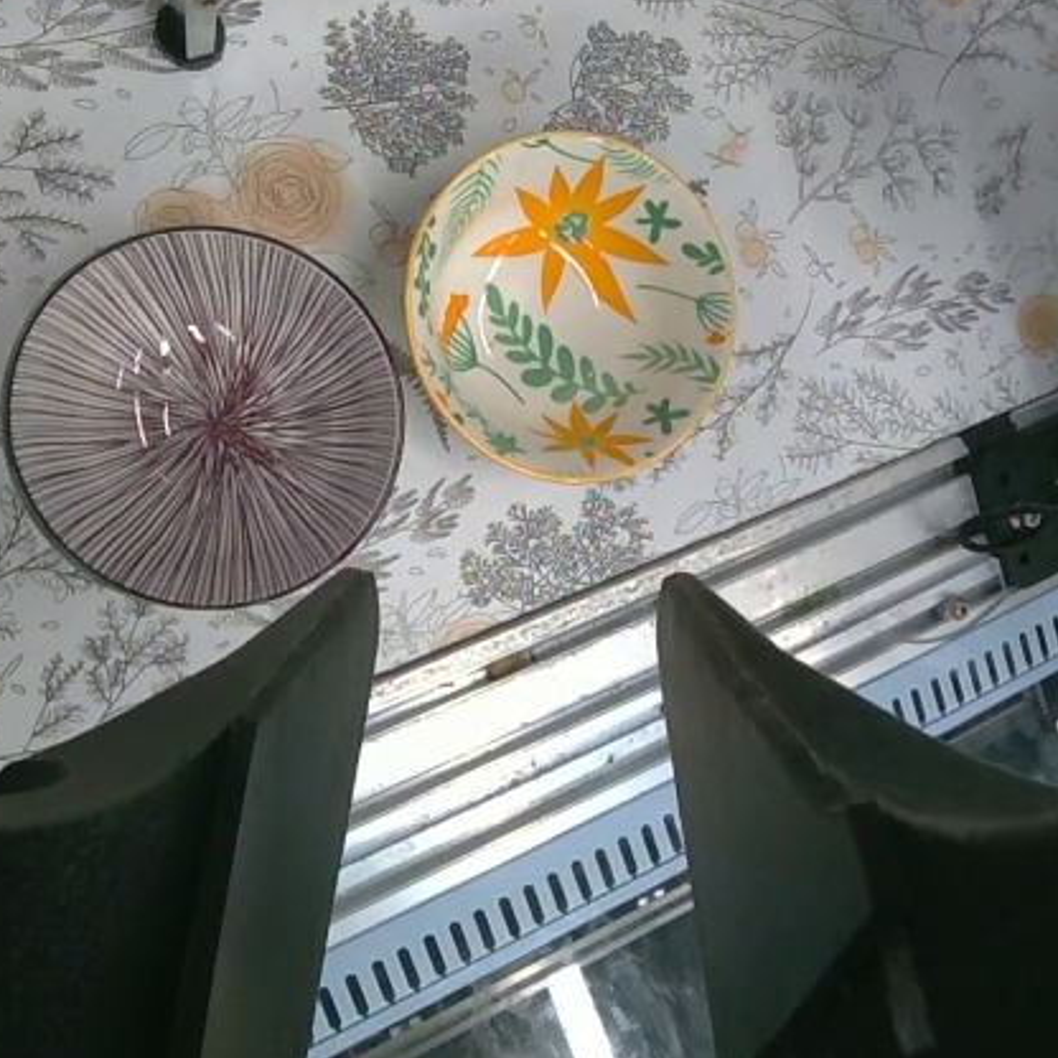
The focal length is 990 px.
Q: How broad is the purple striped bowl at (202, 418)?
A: 11.2 cm.
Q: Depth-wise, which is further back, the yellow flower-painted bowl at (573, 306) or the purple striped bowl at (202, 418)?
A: The yellow flower-painted bowl.
